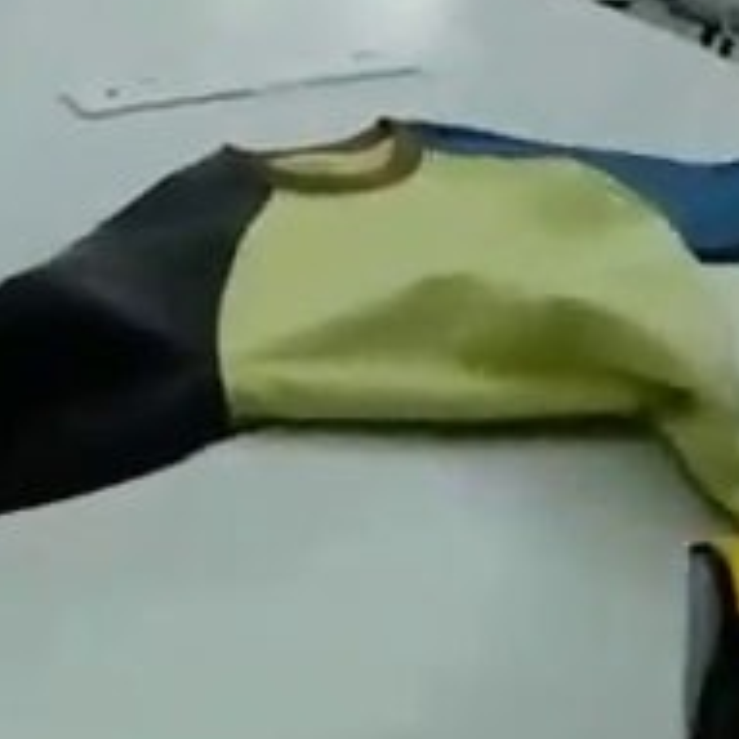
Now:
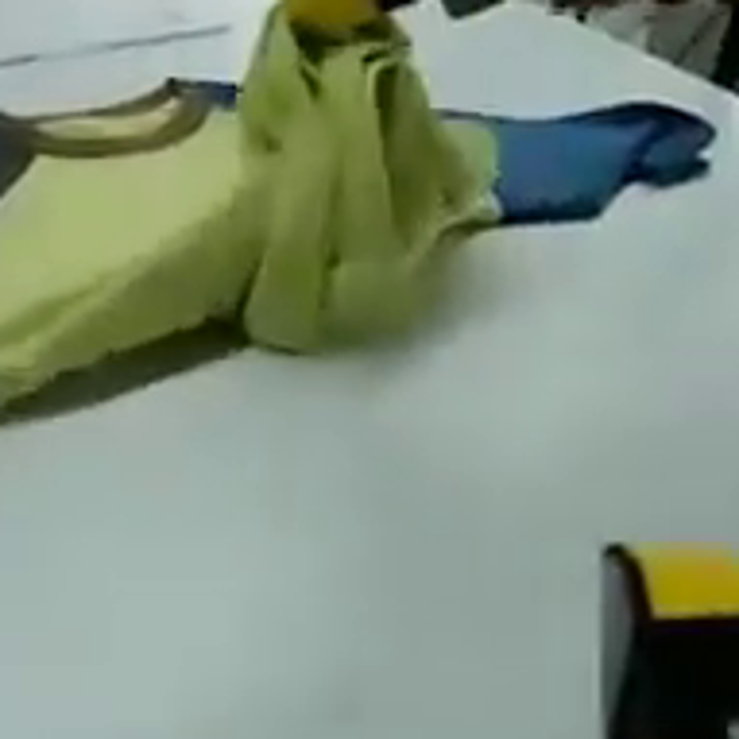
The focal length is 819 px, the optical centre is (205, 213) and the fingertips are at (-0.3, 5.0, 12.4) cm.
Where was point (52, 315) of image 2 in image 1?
[310, 338]
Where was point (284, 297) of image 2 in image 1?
[513, 329]
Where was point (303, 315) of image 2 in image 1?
[529, 346]
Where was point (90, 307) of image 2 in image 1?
[344, 331]
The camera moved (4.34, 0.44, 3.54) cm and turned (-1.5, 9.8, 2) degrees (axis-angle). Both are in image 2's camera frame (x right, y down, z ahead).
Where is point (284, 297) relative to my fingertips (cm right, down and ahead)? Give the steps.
In image 1: (513, 329)
Lens distortion: too large to triangulate
Depth ~ 29.8 cm
Right of the camera = (x - centre x) * depth / focal length = (284 - 205) * 29.8 / 819 = 2.9 cm
Down from the camera = (y - centre y) * depth / focal length = (297 - 213) * 29.8 / 819 = 3.1 cm
Offset = (right, down, depth) - fingertips = (2.9, 3.1, 29.8) - (-0.3, 5.0, 12.4) = (3.2, -1.9, 17.4) cm
Between the fingers? no
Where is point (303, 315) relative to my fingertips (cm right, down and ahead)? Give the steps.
In image 1: (529, 346)
Lens distortion: too large to triangulate
Depth ~ 29.8 cm
Right of the camera = (x - centre x) * depth / focal length = (303 - 205) * 29.8 / 819 = 3.6 cm
Down from the camera = (y - centre y) * depth / focal length = (315 - 213) * 29.8 / 819 = 3.7 cm
Offset = (right, down, depth) - fingertips = (3.6, 3.7, 29.8) - (-0.3, 5.0, 12.4) = (3.9, -1.3, 17.4) cm
Between the fingers? no
